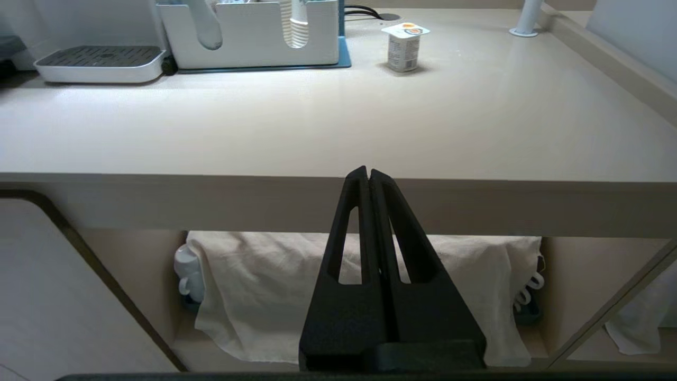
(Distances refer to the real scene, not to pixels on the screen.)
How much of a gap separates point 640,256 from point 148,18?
84.9 centimetres

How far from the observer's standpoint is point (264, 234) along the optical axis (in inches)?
28.22

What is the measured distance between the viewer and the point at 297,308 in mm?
740

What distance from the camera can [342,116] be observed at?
47.4 centimetres

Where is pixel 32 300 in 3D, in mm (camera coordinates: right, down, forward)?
(-512, 178, 566)

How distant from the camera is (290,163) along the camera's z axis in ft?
1.299

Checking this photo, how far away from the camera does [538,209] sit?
0.404 meters

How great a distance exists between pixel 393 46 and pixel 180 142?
1.194 feet

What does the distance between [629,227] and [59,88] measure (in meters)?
0.846

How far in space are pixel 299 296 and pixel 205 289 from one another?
0.195m

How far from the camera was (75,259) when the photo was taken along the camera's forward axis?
48.3 centimetres

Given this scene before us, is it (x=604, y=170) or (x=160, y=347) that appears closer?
(x=604, y=170)

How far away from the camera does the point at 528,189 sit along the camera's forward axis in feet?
1.251

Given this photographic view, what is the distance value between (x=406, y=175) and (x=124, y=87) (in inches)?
18.67

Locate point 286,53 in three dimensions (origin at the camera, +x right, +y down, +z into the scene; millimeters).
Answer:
(-89, -236, 578)

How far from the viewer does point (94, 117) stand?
477 mm

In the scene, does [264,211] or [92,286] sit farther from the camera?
[92,286]

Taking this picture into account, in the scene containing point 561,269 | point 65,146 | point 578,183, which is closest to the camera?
point 578,183

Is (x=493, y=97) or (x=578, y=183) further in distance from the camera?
(x=493, y=97)

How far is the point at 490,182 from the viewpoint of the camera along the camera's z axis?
0.376 metres

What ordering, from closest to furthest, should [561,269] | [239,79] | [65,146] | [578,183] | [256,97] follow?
[578,183]
[65,146]
[256,97]
[239,79]
[561,269]

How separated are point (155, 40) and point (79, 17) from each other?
0.122m

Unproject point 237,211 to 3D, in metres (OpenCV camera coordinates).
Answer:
(-0.124, 0.021, 0.418)
